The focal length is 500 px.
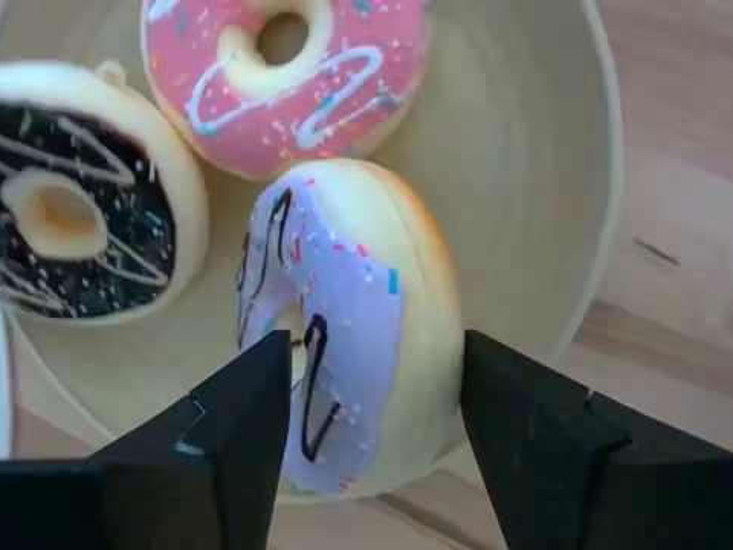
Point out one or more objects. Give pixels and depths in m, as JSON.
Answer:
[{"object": "lilac-frosted donut", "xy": [347, 320], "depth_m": 0.089}, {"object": "beige plate", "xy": [568, 182], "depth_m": 0.136}]

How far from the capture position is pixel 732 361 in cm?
14.9

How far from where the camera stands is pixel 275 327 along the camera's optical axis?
0.382 ft

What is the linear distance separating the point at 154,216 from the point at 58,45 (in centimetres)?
8.8

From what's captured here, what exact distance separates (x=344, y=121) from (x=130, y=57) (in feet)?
0.297

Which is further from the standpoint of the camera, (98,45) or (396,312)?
(98,45)

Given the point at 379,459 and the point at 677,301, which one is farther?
the point at 677,301

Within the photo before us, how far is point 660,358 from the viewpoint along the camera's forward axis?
5.92 inches

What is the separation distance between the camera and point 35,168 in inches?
4.69

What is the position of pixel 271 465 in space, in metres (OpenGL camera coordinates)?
(-0.016, -0.032, -0.081)

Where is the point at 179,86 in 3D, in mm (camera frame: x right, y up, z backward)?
(-49, 49, -126)

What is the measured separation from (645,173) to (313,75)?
9.7 centimetres

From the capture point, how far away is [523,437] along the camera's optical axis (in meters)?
0.079

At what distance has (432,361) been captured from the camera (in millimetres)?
89

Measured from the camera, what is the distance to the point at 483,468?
94 mm

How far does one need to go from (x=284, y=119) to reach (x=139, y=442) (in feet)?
0.288

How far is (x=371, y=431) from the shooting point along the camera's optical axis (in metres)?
0.088

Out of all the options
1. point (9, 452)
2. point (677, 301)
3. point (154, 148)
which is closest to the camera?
point (154, 148)
